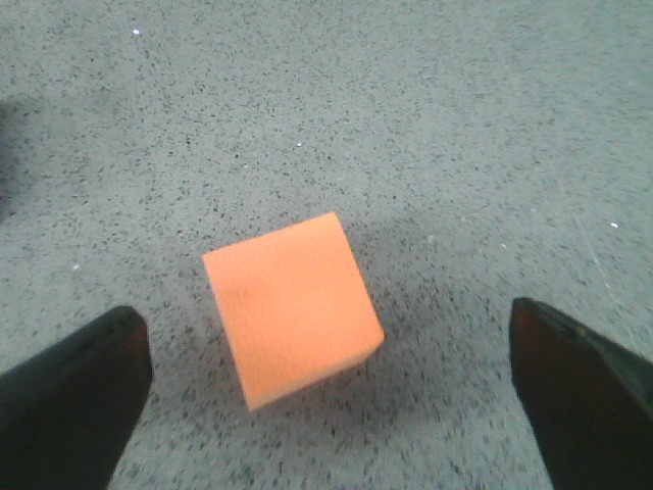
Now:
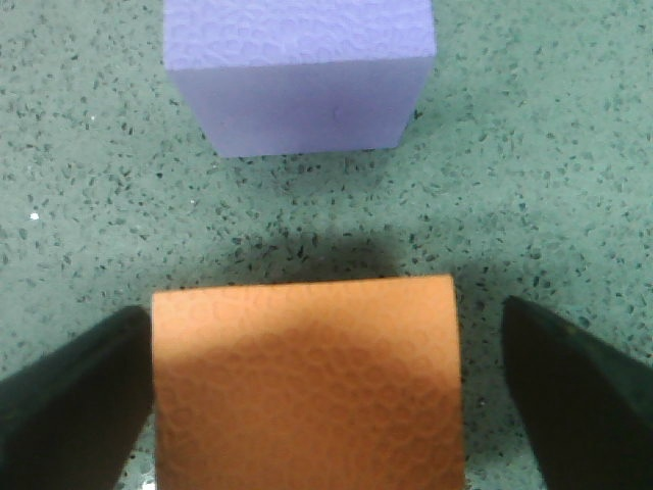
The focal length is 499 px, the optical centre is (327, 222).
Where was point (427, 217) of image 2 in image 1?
[5, 278]
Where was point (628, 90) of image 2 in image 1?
[156, 191]
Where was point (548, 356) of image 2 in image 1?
on the gripper
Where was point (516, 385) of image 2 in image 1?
on the gripper
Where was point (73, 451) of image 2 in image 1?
on the gripper
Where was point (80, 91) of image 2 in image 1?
out of view
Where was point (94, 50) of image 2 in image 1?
out of view
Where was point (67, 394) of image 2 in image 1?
on the gripper
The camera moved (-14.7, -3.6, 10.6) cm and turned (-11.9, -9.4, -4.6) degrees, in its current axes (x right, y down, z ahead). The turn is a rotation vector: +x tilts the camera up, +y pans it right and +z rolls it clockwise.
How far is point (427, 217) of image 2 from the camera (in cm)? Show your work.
Same point in image 1: (5, 278)
Lens distortion: small
Without the rotation = (5, 278) rotated by (11.9, 9.4, 4.6) degrees = (111, 153)
Shift in x = 111 - 427 = -316 px
Pixels from centre = 111 - 327 = -216 px
Depth = (focal length * move right - pixels from centre * move ahead) / shift = (499 * (-14.7) - (-216) * 10.6) / (-316) = (-7335.3 - (-2289.6)) / (-316) = -5045.7 / (-316) = 16.0 cm
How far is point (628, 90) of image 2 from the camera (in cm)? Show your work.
Same point in image 1: (156, 191)
Lens distortion: small
Without the rotation = (156, 191) rotated by (11.9, 9.4, 4.6) degrees = (246, 77)
Shift in x = 246 - 628 = -382 px
Pixels from centre = 246 - 327 = -81 px
Depth = (focal length * move right - pixels from centre * move ahead) / shift = (499 * (-14.7) - (-81) * 10.6) / (-382) = (-7335.3 - (-858.6)) / (-382) = -6476.7 / (-382) = 17.0 cm
